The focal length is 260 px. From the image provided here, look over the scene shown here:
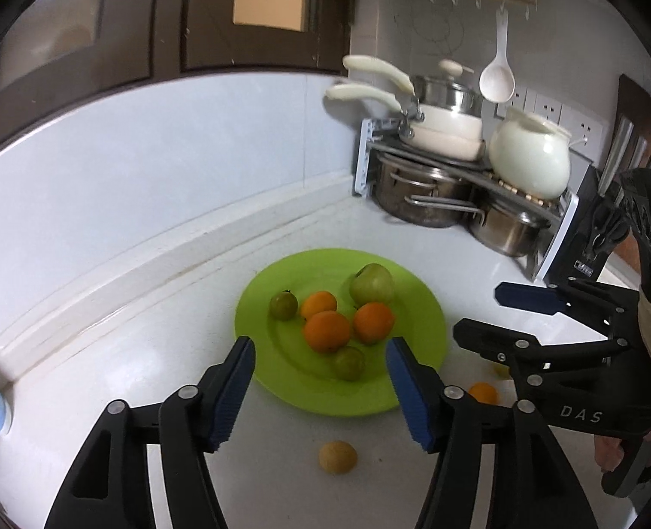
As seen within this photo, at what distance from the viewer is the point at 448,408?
0.220ft

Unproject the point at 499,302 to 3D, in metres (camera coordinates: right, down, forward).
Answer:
(0.133, 0.028, 0.168)

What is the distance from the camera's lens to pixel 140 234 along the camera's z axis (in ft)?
0.873

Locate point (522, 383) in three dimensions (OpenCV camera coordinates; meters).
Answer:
(0.082, 0.048, 0.078)

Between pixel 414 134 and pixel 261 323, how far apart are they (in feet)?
1.296

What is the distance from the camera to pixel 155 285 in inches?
11.61

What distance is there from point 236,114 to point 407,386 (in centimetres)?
34.9

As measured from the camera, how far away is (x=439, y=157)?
393 mm

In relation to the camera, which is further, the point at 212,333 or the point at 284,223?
the point at 284,223

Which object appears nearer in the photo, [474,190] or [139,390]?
[139,390]

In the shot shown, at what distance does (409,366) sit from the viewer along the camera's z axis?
0.091 m

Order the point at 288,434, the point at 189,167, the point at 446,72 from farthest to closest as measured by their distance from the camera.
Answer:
1. the point at 446,72
2. the point at 189,167
3. the point at 288,434

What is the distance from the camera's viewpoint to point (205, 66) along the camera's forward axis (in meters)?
0.269

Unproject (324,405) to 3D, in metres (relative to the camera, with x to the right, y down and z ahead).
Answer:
(-0.001, 0.111, 0.187)

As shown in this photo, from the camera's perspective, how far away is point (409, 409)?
0.081 meters

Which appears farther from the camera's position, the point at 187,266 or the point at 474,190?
the point at 474,190

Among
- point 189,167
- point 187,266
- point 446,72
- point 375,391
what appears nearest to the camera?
point 375,391

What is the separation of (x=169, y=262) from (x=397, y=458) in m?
0.337

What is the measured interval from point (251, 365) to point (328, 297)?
159 millimetres

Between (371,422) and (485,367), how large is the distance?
0.471 feet

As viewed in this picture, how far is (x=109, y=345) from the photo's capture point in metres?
0.218

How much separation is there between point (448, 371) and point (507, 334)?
0.465 feet

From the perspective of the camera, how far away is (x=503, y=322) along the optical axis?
0.933 feet
